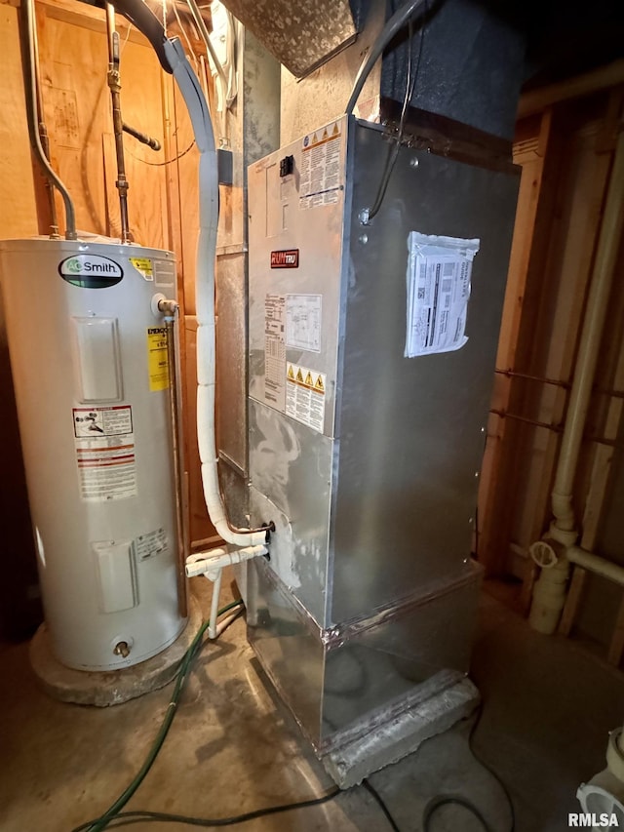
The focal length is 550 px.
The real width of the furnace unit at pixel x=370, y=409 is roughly 0.58 m.
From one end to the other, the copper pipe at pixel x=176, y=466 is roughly 1.01 m.
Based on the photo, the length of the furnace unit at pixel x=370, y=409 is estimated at 1.56 m.
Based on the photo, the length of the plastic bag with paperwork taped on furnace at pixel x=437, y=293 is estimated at 0.28 m.
